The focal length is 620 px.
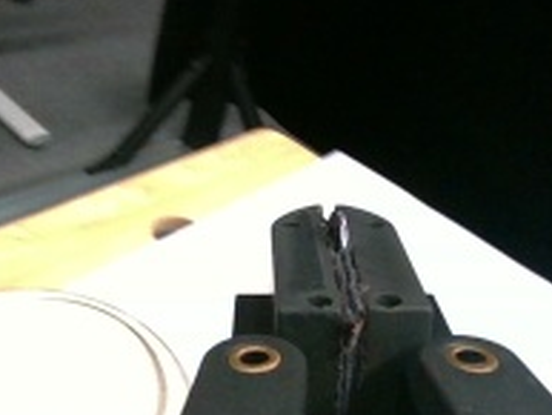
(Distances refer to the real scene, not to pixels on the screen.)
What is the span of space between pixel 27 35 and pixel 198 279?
1.898 metres

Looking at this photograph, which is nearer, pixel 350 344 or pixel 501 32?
pixel 350 344

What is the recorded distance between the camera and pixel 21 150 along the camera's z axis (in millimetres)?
1585

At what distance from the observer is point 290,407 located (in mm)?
64

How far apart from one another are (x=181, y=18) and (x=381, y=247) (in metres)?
1.600

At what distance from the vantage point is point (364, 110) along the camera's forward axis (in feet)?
4.663

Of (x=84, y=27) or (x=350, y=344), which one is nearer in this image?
(x=350, y=344)

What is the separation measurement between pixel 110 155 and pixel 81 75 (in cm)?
51.8

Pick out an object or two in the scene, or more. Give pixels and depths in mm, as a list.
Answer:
- bowl (44, 393): 328 mm

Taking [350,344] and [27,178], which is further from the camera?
[27,178]

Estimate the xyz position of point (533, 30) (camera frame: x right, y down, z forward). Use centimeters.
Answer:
(46.3, -31.8, 113.9)

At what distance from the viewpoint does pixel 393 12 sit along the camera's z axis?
1.324 meters

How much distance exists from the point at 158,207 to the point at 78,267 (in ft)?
0.375

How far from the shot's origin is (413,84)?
52.10 inches

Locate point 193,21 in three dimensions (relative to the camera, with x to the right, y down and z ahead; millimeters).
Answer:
(-210, -468, 1593)

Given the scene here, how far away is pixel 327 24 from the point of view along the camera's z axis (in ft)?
4.724

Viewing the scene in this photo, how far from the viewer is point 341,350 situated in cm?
8.1

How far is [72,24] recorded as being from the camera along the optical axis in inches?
89.22
